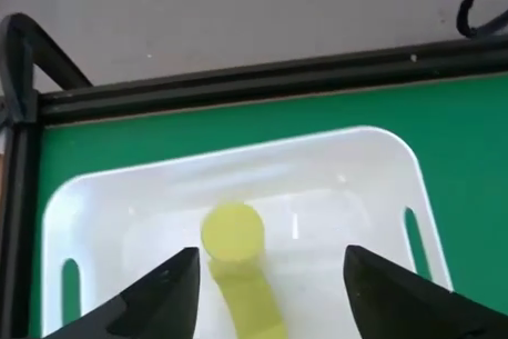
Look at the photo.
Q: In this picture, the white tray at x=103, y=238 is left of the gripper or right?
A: left
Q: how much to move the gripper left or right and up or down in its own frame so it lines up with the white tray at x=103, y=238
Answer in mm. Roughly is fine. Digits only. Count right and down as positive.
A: (-100, 49)
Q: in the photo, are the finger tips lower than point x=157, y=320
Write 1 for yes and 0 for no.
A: 0
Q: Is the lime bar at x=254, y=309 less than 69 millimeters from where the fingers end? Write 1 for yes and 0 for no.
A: 0
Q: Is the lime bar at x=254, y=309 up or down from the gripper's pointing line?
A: down
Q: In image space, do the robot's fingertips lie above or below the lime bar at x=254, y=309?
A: above
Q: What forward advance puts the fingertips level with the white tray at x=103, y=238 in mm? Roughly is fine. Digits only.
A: 120
